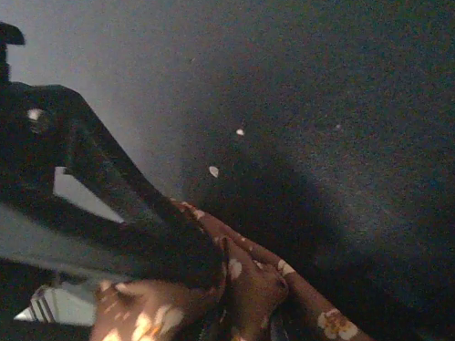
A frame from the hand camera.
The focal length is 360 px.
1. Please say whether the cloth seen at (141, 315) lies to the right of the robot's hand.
no
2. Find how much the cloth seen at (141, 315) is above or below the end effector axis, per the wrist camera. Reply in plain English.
Just 1.5 cm up.
